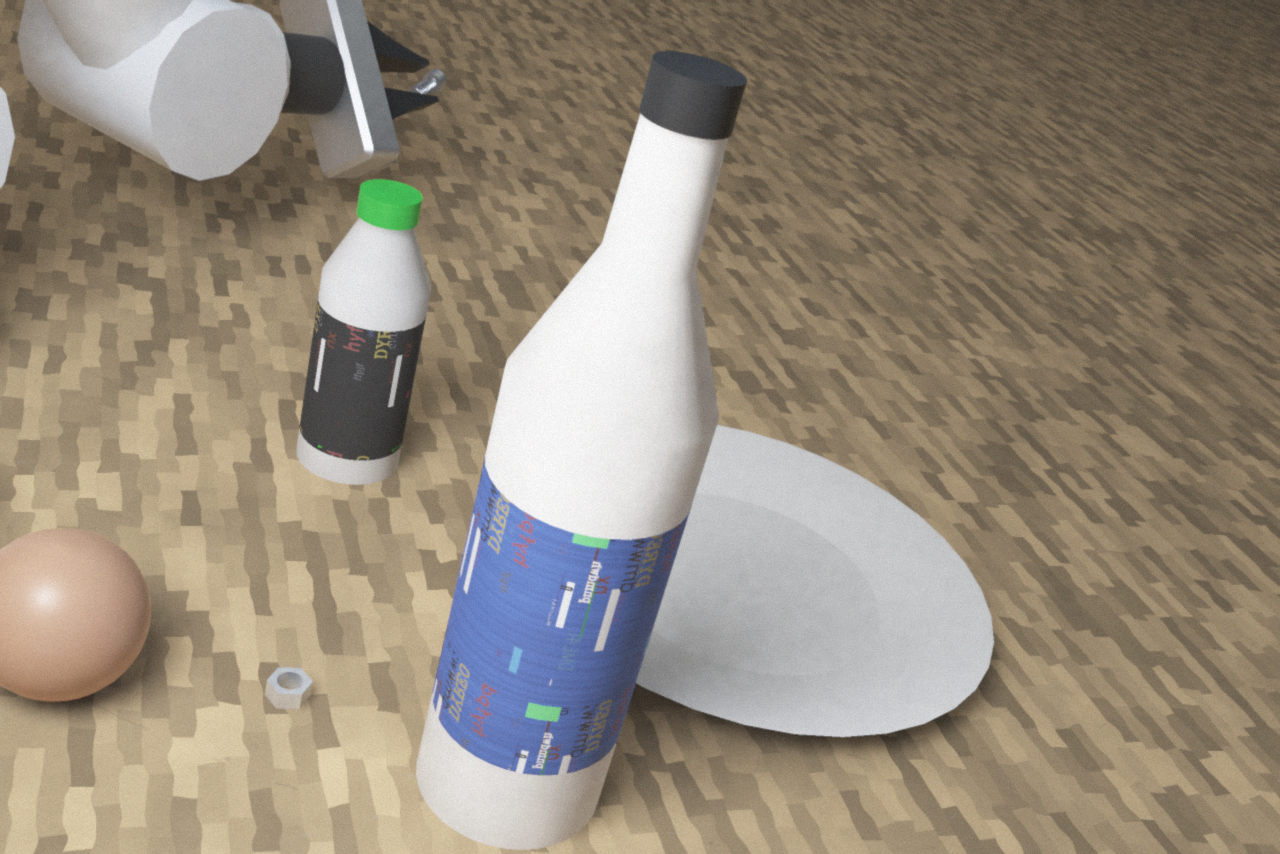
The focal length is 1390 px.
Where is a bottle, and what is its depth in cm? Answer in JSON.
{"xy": [584, 493], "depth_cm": 45.6}
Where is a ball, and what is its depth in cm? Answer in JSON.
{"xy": [68, 614], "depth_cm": 51.0}
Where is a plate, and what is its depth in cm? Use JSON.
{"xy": [813, 601], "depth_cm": 72.6}
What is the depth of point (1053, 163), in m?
1.63
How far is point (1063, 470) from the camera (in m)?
0.94
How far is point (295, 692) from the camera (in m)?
0.57
